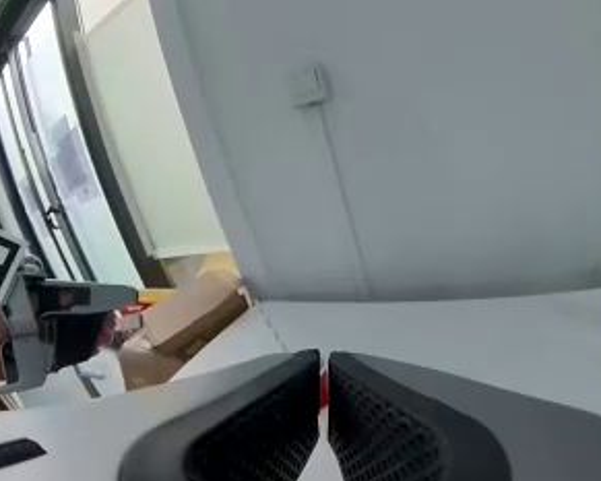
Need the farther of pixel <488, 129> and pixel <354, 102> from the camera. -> pixel <354, 102>
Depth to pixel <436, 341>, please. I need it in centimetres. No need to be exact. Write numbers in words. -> fifty-one centimetres
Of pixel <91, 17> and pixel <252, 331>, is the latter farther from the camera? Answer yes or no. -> no
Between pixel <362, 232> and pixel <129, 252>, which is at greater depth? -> pixel <129, 252>
